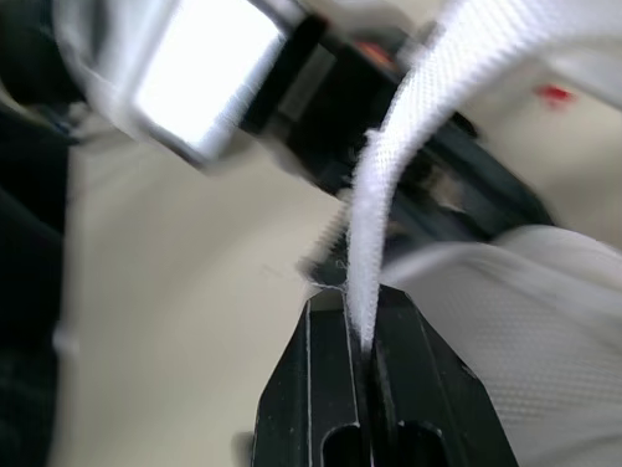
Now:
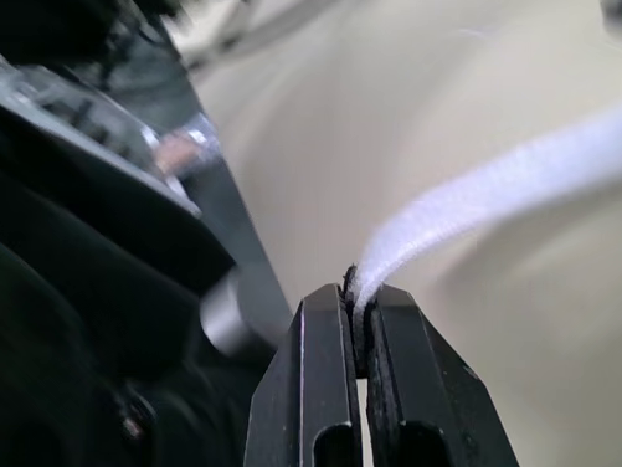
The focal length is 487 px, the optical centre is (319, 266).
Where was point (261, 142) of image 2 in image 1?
[94, 230]
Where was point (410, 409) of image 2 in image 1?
on the gripper
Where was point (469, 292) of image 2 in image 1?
[153, 444]
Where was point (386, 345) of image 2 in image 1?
on the gripper
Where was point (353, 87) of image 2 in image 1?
[163, 214]
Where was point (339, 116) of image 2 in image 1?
[146, 238]
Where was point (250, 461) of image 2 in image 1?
on the gripper
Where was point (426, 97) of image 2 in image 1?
[197, 256]
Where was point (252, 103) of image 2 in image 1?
[100, 186]
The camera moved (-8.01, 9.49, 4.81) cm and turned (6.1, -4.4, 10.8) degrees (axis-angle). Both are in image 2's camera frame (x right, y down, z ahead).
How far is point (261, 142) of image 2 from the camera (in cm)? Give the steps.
In image 1: (94, 230)
Lens distortion: small
Without the rotation = (94, 230) rotated by (-6.1, 4.4, -10.8) degrees = (139, 320)
Parallax in y = 320 - 142 = 178 px
Pixels from centre = 320 - 266 = 54 px
Depth = (focal length * move down - pixels from centre * move ahead) / parallax = (487 * 9.49 - 54 * 4.81) / 178 = (4621.63 - 259.74) / 178 = 4361.89 / 178 = 24.5 cm
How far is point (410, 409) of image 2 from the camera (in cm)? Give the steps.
In image 1: it moves with the camera, so can't triangulate
Depth ≈ 6.5 cm
